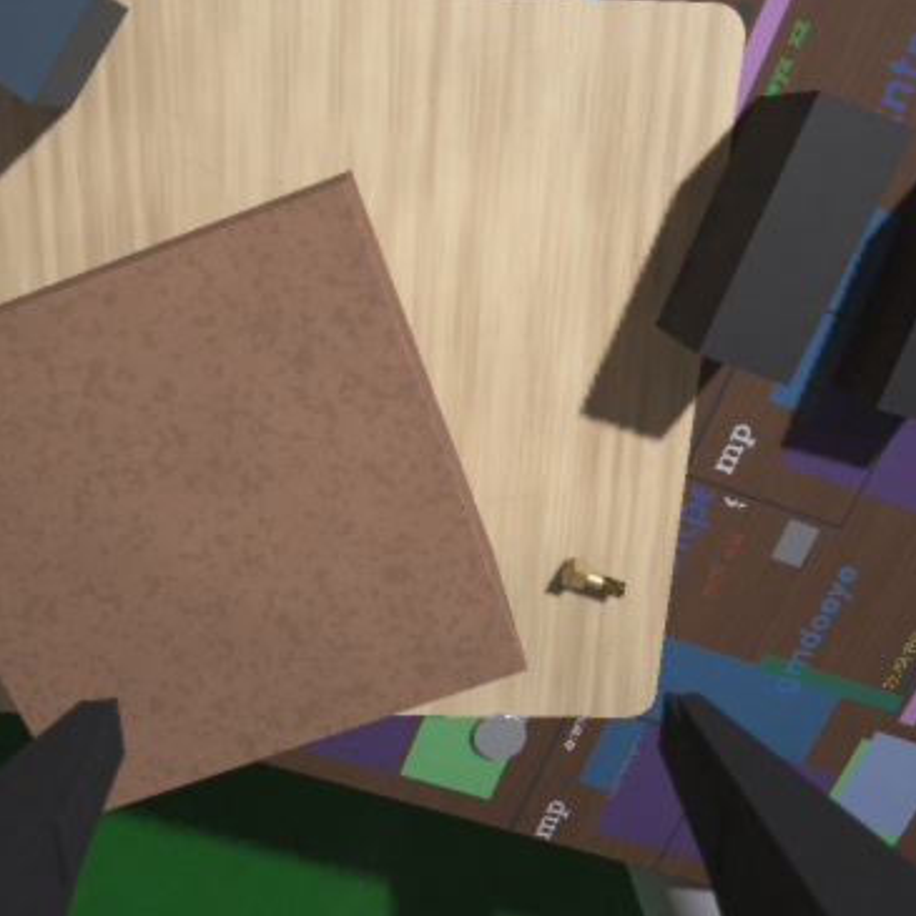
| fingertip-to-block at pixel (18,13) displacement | Left 12.0cm, up 13.6cm and forward 17.2cm |
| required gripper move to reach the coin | Right 5.2cm, down 17.9cm and forward 19.6cm |
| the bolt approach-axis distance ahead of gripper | 19.4cm |
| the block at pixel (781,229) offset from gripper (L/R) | Right 13.7cm |
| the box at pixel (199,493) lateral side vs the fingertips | Left |
